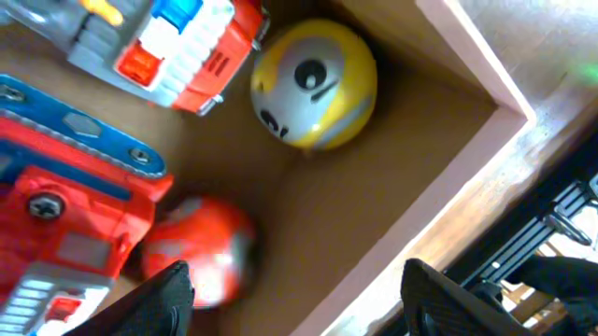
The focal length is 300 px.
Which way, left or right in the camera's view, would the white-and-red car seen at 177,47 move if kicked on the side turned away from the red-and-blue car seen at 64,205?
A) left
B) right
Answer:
A
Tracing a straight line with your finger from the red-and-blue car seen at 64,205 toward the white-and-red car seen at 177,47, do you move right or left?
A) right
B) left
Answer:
A
